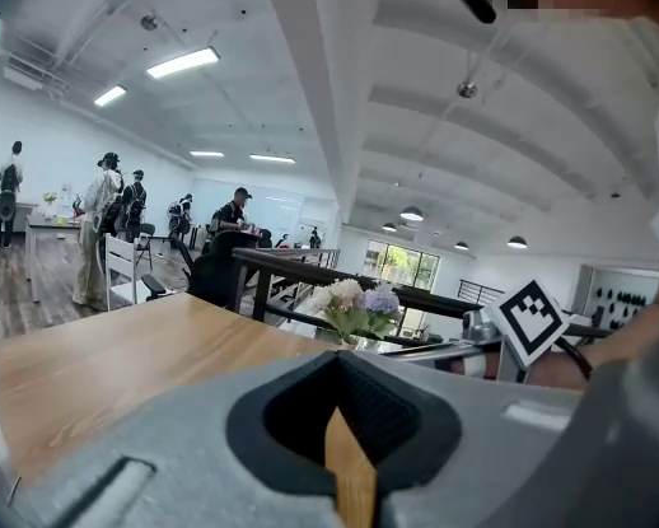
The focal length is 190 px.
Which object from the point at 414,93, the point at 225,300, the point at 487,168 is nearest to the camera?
the point at 225,300

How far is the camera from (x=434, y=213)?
5.801m

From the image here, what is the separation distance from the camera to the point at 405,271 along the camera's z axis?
19.958 ft

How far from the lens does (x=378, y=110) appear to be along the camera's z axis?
2894mm

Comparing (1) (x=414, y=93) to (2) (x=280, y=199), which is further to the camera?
(2) (x=280, y=199)

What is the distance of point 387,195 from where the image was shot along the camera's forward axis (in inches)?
227.50

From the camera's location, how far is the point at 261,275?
865mm

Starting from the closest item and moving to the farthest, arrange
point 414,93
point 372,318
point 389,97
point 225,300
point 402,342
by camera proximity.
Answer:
point 372,318 → point 402,342 → point 225,300 → point 414,93 → point 389,97

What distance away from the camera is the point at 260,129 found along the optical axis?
166.82 inches

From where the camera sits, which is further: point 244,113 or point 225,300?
point 244,113

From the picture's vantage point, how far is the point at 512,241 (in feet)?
12.719

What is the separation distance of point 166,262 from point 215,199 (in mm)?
2744

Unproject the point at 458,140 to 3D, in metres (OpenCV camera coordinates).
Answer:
(2.596, -2.503, 3.008)

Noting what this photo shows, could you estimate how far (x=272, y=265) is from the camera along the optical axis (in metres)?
0.839

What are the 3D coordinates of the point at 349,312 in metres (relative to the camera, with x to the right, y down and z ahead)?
(0.051, 0.128, 0.495)

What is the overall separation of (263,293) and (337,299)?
51.0 cm

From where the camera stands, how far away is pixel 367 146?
13.674 feet

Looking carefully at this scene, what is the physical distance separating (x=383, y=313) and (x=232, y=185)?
6279 mm

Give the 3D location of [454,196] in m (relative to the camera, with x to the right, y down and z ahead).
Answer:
(3.903, -2.109, 5.138)

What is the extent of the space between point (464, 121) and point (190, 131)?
7105mm

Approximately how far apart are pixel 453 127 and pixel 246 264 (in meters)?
4.137

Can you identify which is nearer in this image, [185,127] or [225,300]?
[225,300]

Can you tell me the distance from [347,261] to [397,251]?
5.452 ft
